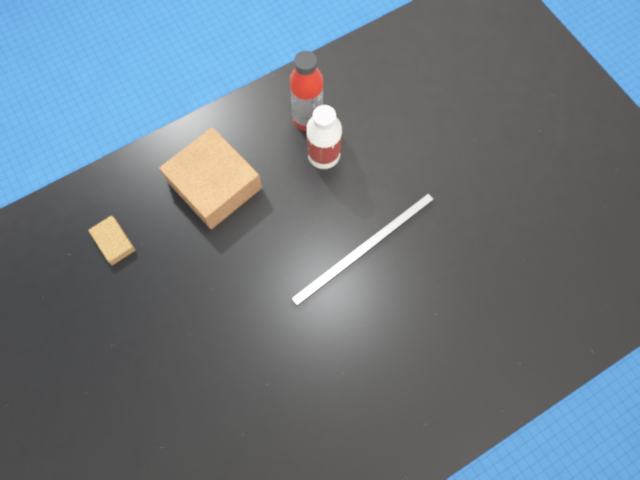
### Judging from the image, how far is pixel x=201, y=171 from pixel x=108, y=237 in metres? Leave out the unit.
0.161

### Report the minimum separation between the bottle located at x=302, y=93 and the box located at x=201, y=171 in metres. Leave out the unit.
0.107

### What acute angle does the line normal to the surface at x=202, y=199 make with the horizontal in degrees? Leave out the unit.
90

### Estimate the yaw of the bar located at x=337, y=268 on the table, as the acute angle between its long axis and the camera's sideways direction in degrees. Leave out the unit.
39

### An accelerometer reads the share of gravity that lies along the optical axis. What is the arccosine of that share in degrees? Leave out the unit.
19

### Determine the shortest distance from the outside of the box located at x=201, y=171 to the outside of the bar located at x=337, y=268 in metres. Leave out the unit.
0.158

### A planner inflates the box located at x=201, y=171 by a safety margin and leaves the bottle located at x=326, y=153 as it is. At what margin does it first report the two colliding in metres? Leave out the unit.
0.083

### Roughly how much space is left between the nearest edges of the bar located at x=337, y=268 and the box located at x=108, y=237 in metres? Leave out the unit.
0.237

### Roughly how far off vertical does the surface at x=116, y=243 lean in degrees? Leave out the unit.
90

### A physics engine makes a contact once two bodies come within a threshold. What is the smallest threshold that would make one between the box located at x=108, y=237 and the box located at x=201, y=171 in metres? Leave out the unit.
0.092

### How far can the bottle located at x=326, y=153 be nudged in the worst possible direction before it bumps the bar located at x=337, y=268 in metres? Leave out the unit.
0.125

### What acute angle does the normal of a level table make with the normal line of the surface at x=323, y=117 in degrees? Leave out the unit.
0

